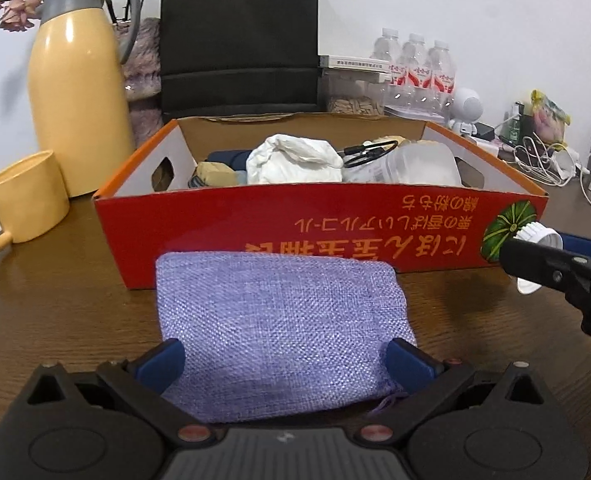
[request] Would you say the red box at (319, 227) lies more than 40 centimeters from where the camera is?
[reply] nope
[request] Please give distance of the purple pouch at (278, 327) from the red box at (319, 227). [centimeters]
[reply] Around 6.5 centimeters.
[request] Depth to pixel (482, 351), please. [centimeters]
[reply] Its depth is about 15.5 centimeters.
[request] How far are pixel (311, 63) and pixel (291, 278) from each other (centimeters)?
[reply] Around 41.6 centimeters.
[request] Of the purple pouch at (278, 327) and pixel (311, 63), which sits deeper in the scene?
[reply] It would be pixel (311, 63).
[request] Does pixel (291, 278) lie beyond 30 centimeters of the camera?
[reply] nope
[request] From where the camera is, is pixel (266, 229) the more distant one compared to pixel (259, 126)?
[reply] nope
